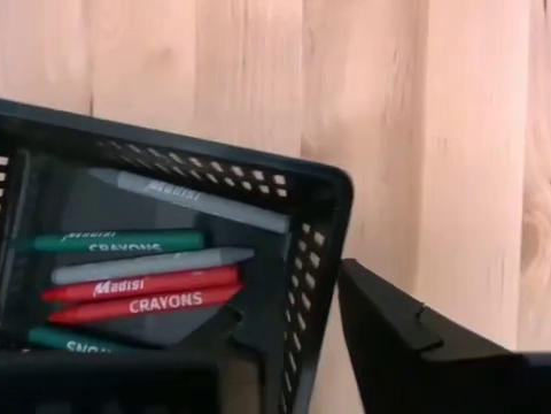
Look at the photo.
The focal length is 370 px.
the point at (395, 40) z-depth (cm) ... 15.3
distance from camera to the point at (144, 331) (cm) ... 16.2
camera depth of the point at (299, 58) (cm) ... 15.7
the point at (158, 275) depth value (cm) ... 15.8
